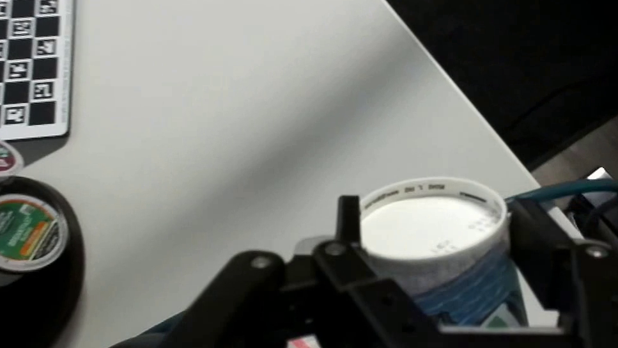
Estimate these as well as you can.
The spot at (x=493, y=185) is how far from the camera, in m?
0.275 meters
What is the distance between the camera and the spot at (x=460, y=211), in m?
0.165 meters
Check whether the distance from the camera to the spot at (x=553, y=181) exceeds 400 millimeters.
yep
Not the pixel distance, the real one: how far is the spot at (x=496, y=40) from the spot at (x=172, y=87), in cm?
104.8 centimeters
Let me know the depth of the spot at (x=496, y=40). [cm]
118.8 centimeters
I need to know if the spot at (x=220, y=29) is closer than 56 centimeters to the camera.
yep
